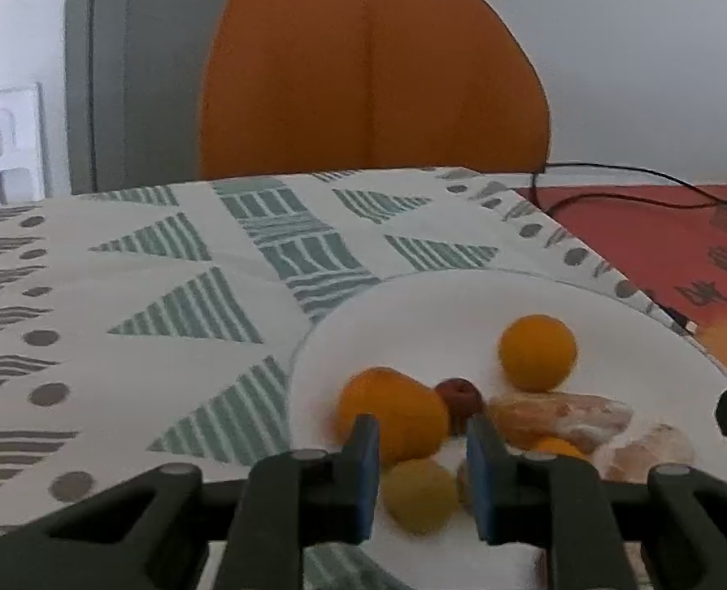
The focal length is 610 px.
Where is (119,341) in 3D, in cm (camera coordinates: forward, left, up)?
(28.4, 12.2, -2.3)

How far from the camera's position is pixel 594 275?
0.375 m

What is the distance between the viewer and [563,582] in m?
0.062

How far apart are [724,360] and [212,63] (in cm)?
54.9

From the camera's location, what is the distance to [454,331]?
291 mm

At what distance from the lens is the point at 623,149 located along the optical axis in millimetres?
966

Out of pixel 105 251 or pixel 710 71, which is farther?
pixel 710 71

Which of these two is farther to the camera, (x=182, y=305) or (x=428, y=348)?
(x=182, y=305)

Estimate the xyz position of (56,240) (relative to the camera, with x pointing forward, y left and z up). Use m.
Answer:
(0.357, 0.201, 0.034)

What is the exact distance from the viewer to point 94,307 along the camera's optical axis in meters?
0.304

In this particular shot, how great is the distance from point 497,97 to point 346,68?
20.6 cm

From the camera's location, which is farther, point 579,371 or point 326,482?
point 579,371

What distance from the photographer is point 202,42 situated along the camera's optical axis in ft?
4.826

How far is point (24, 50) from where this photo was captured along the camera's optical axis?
127.6 cm

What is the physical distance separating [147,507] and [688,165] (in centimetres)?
96.6

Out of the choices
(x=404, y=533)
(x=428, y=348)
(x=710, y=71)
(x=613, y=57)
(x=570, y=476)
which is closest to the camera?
(x=570, y=476)

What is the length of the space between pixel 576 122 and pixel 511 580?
1022mm

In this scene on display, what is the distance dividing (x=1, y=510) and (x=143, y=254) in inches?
7.56

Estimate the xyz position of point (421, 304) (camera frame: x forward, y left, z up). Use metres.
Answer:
(0.290, -0.028, -0.004)

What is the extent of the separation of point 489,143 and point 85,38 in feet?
3.723

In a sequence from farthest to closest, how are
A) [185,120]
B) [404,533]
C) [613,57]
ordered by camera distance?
1. [185,120]
2. [613,57]
3. [404,533]

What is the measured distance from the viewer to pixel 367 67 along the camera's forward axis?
0.736 meters

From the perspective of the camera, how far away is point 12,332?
27.6 centimetres
